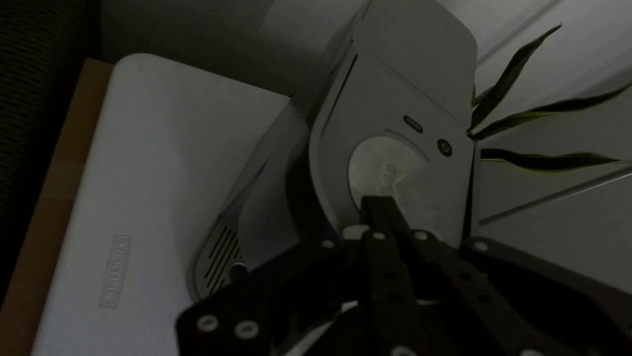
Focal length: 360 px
What's the depth of point (281, 67) in this frame (millimeters)? Format: JSON
Answer: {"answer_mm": 760}
Can you estimate how far point (45, 46) is from point (133, 187) (millimeters)? Format: JSON
Answer: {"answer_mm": 249}
Along the viewing direction, how far away is point (491, 221) (millimeters)? Format: JSON
Answer: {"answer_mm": 980}
